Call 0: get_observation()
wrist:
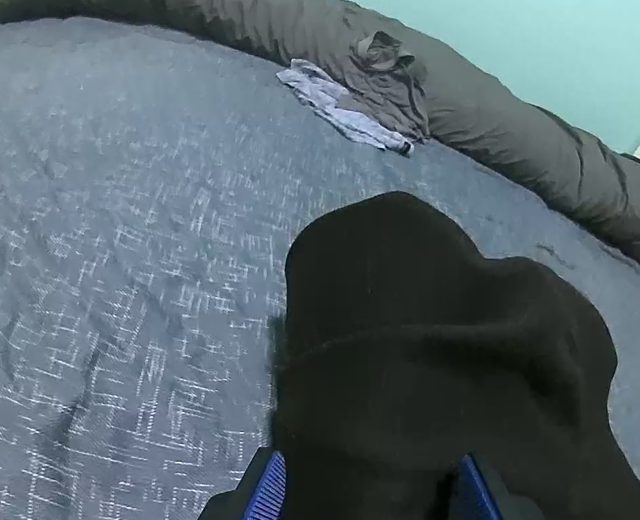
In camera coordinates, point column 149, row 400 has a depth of 17.2 centimetres.
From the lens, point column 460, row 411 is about 12.2 centimetres away.
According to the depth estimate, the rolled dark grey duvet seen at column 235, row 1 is 63.3 centimetres from the camera.
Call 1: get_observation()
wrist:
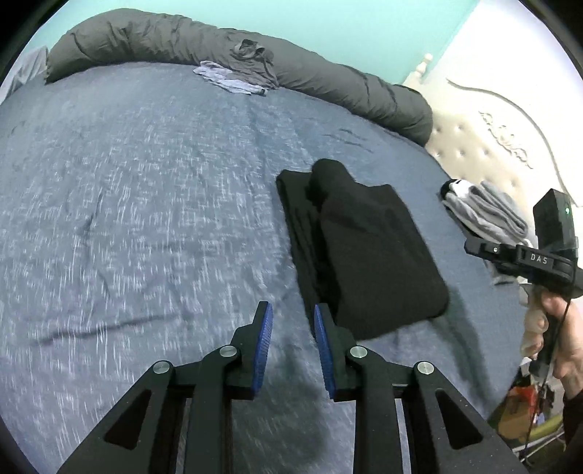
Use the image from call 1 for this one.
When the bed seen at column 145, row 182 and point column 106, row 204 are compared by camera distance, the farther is the bed seen at column 145, row 182.
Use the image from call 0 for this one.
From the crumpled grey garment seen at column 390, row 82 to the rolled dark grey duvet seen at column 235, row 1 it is 32.4 centimetres.
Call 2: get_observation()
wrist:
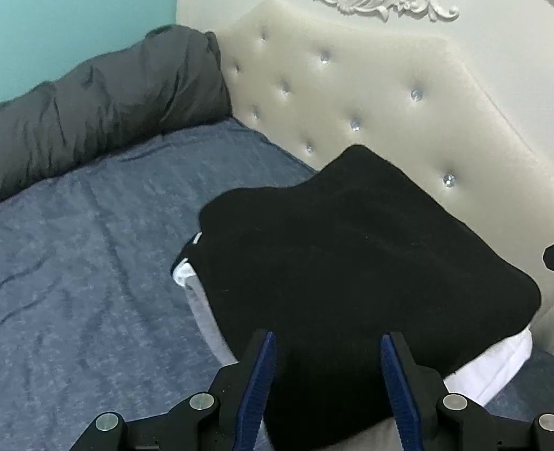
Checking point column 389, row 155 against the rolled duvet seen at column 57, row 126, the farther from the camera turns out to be the rolled duvet seen at column 57, row 126.
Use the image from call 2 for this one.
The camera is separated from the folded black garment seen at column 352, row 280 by 18.5 centimetres.
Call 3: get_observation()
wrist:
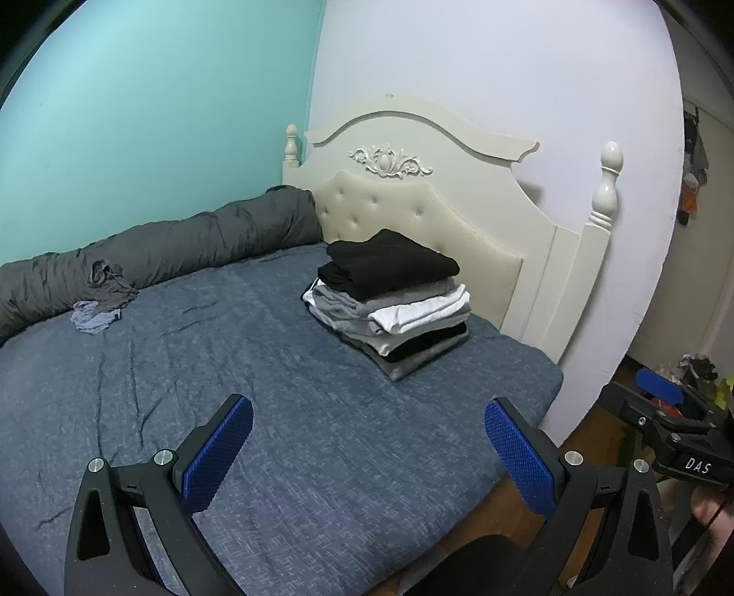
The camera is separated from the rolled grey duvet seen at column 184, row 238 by 90.9 centimetres.
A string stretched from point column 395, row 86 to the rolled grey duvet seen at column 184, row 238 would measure 101.8 centimetres.
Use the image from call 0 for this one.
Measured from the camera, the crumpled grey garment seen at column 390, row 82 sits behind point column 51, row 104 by 39.2 centimetres.
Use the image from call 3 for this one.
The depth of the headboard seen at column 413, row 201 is 84.0 centimetres.
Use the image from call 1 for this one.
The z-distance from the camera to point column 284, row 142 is 39.5 centimetres.
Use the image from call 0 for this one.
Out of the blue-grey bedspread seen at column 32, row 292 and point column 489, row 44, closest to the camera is the blue-grey bedspread seen at column 32, row 292.
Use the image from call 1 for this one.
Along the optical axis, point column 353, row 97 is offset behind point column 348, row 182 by 51.8 centimetres.
